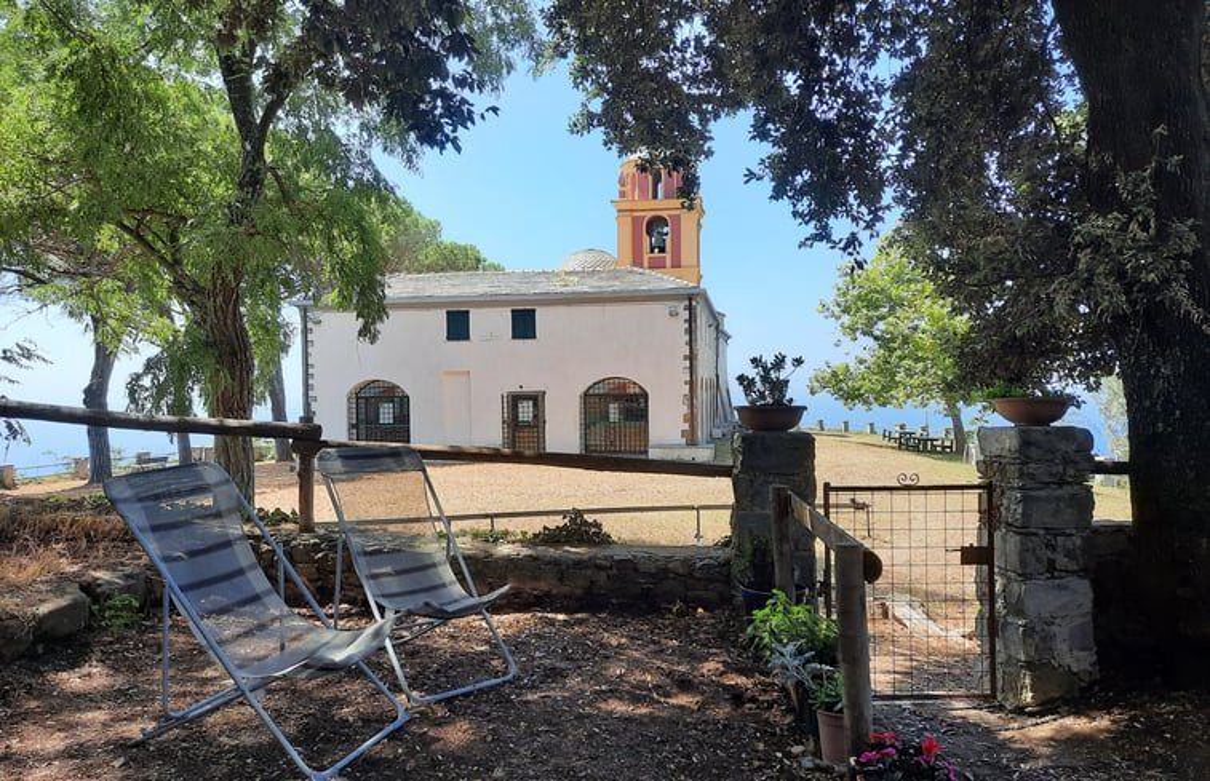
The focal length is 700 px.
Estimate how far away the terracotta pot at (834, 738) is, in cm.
236.1
